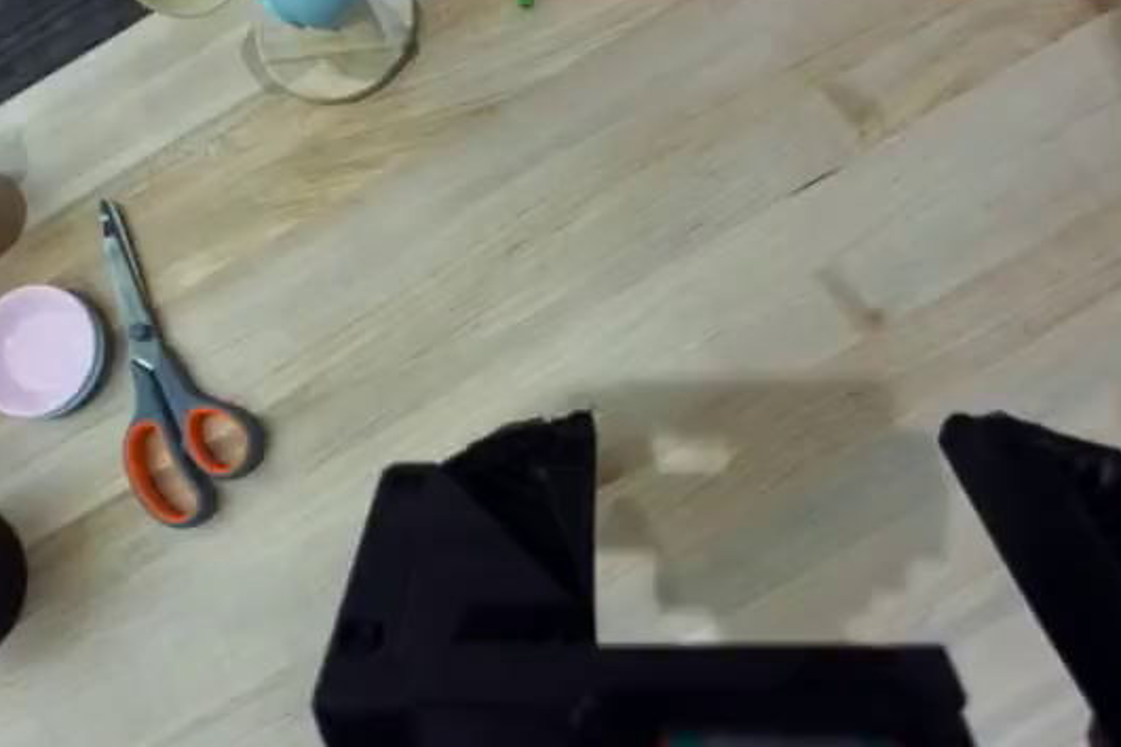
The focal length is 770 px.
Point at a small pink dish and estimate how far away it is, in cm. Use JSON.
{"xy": [36, 351], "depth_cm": 46.6}
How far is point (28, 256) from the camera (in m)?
0.487
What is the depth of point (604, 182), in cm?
45.0
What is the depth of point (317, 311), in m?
0.460
